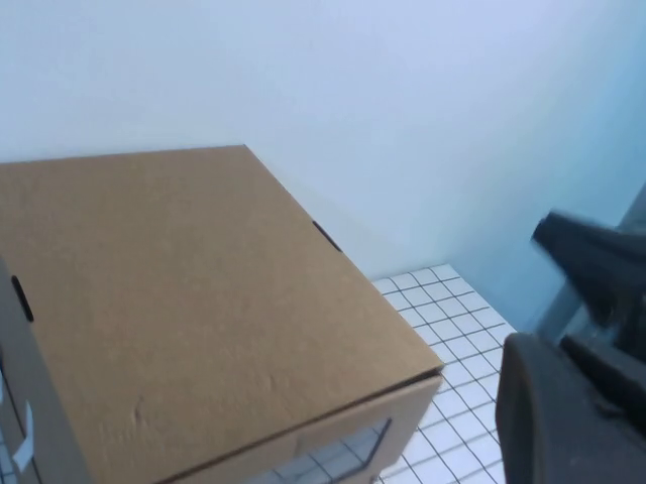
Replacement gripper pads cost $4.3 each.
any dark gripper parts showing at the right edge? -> yes, on the right
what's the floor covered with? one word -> tiles
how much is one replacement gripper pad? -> One replacement gripper pad costs $4.3.
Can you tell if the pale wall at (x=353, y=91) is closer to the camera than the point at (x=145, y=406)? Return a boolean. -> false
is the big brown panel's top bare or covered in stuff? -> bare
